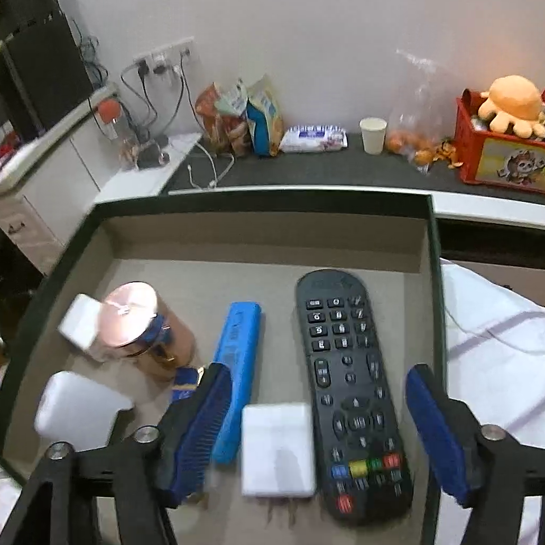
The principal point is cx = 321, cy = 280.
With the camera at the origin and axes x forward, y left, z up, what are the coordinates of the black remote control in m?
0.144, -0.023, -0.090
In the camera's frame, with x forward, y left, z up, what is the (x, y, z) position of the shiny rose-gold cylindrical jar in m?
0.160, 0.098, -0.022
